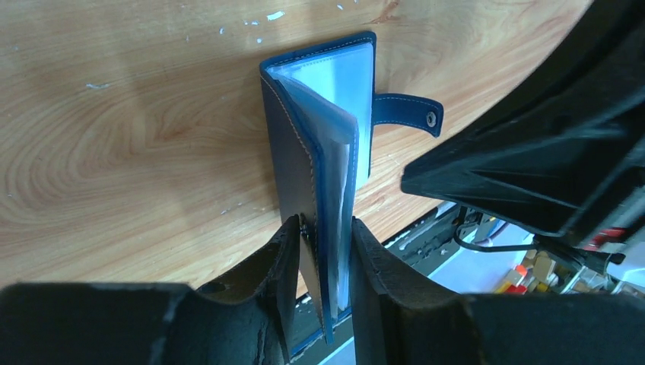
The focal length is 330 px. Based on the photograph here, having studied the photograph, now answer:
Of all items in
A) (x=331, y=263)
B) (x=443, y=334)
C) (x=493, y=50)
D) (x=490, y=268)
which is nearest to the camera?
(x=443, y=334)

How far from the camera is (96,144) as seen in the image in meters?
0.129

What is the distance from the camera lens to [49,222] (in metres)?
0.131

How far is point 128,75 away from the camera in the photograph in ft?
0.409

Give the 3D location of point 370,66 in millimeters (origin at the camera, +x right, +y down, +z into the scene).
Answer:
(24, -68, 186)

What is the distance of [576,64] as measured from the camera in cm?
12.0

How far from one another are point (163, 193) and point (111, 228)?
27 millimetres

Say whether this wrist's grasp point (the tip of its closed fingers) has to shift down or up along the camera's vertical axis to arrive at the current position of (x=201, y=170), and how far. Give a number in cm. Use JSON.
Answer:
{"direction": "up", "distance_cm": 2.5}

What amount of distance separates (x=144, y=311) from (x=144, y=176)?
0.434 feet

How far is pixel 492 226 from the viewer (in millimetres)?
514

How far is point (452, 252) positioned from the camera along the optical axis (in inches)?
17.84

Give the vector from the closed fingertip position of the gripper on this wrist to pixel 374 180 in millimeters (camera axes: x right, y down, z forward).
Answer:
(38, -21, 111)

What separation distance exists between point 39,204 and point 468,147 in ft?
0.594

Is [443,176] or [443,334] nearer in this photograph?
[443,334]

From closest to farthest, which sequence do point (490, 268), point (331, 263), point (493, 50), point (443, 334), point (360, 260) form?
point (443, 334) < point (360, 260) < point (331, 263) < point (493, 50) < point (490, 268)

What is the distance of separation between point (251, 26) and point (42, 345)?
14.3cm

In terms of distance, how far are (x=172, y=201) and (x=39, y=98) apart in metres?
0.066

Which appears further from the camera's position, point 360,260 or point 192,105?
point 192,105

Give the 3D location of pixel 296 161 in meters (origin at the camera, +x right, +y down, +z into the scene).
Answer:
(-0.012, -0.009, 0.126)

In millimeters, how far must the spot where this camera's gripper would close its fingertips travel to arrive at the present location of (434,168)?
61

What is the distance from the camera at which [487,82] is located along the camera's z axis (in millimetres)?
301

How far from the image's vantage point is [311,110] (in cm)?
11.6

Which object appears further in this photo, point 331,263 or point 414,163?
point 414,163

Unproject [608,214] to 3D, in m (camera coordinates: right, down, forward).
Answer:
(0.112, 0.012, 0.129)

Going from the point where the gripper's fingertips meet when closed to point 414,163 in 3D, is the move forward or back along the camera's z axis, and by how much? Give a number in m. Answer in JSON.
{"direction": "forward", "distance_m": 0.026}

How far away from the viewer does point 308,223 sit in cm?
12.9

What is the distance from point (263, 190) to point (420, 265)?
27.5cm
